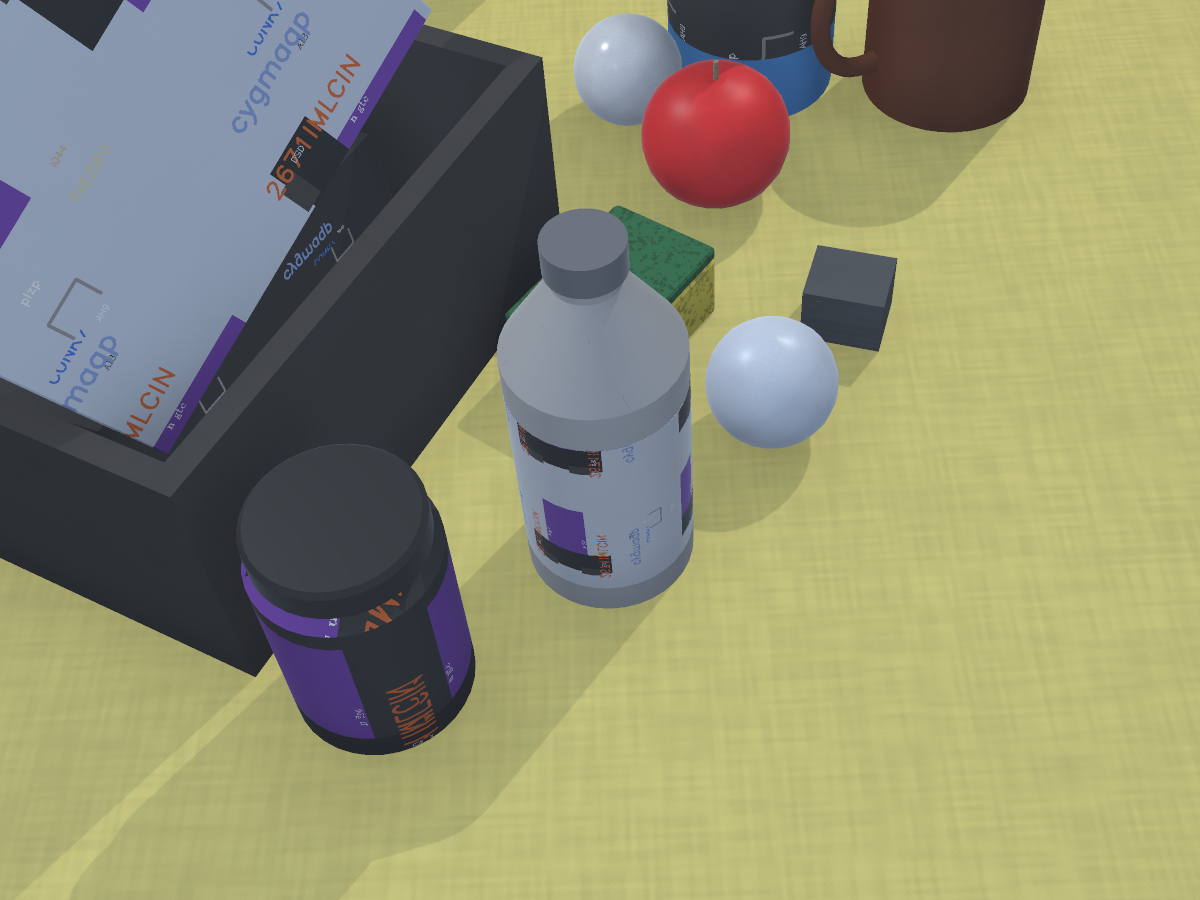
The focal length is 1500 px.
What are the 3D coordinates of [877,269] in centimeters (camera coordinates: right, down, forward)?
(12.6, -8.2, 67.8)

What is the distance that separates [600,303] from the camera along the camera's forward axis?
50.2cm

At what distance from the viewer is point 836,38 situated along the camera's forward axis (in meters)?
0.83

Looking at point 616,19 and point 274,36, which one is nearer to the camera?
point 274,36

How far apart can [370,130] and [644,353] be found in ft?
0.88

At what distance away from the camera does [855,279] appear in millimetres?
675

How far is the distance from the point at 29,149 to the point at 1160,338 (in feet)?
1.59

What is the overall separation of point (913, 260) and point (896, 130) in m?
0.10

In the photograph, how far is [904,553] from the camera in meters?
0.62

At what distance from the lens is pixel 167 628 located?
606mm

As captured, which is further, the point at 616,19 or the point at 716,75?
the point at 616,19

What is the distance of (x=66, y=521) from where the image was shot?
22.45 inches

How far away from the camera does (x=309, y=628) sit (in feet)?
1.64

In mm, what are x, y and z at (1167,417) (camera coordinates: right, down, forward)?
(247, -14, 652)

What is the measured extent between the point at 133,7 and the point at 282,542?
18.0 centimetres

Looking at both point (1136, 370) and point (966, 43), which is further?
point (966, 43)

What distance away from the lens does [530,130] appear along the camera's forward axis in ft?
2.15
